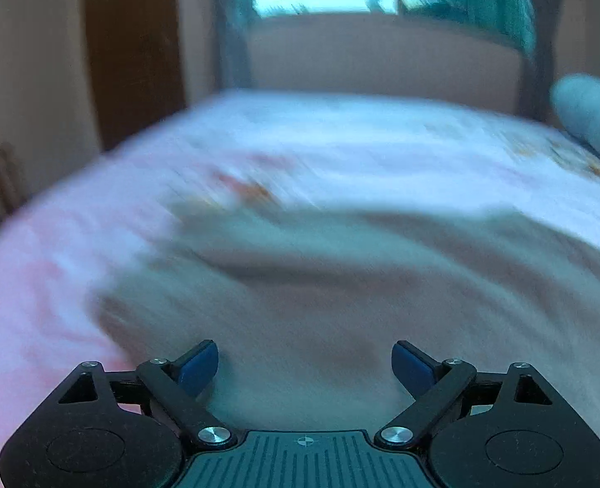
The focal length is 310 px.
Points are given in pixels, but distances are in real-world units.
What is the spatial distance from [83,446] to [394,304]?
0.585 ft

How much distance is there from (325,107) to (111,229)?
2.367 ft

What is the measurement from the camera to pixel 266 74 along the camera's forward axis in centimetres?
152.0

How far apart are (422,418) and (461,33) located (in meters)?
1.84

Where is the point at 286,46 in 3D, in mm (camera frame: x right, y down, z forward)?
(-75, -1052, 1425)

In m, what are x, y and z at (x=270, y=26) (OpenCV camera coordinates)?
(-0.162, -1.172, 1.376)

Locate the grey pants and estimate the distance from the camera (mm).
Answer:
(347, 298), 193 mm

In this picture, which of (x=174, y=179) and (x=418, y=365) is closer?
(x=418, y=365)

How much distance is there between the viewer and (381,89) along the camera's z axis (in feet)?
4.80

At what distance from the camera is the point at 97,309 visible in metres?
0.21

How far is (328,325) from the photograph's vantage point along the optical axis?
7.04 inches

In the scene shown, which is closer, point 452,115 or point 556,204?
point 556,204

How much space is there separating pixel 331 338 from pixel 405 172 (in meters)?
0.31

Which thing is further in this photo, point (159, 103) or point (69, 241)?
point (159, 103)

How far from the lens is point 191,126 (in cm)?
71.3

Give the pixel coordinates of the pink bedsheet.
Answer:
[35,282]

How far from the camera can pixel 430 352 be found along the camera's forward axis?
6.22 inches

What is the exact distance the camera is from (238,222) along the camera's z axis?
25.2 cm

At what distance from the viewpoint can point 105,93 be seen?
1.63 metres
